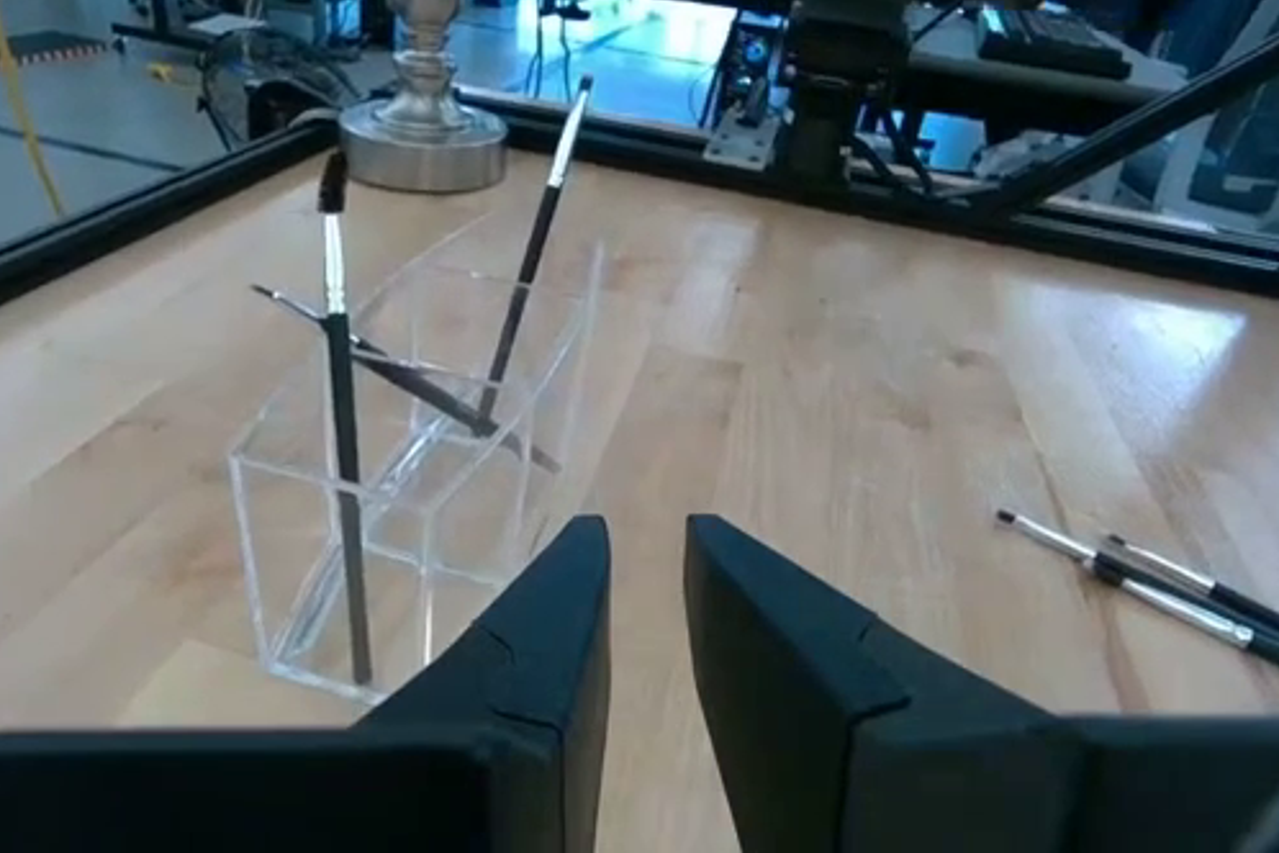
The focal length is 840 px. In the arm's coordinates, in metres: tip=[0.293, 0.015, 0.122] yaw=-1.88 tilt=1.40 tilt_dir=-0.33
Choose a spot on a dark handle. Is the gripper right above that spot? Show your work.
Dark handle: at (1275, 648)
Where the gripper would land: below the image
Error right in the image ≈ 0.255 m
Error up in the image ≈ 0.120 m
Image right, in the arm's axes = (cos(yaw), sin(yaw)) = (cos(-1.88), sin(-1.88)) = (-0.304, -0.953)
Image up, in the arm's axes = (-sin(yaw), cos(yaw)) = (0.953, -0.304)
Move = error right × image right + error up × image up = 0.255 × (-0.304, -0.953) + 0.120 × (0.953, -0.304) = (0.037, -0.279) m
Target = tip + move = (0.293, 0.015) + (0.037, -0.279) = (0.330, -0.264) m
Length of the move = √(0.037² + (-0.279)²) = 0.281 m
Lined up (within 0.02 m)? 0.281 ≥ 0.02, so no
